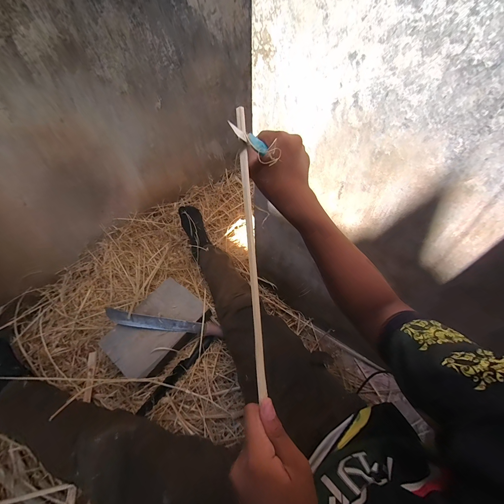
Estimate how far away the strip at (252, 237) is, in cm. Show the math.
Opposite edges: (241, 106), (263, 401)
Real span ~ 34.9 cm
Span in pixels = sqrt((263 - 241)**2 + (401 - 106)**2) = 296 px
Focal length ~ 240 px
Depth = focal length * real span / span in pixels = 240 * 34.9 / 296 = 28.3 cm
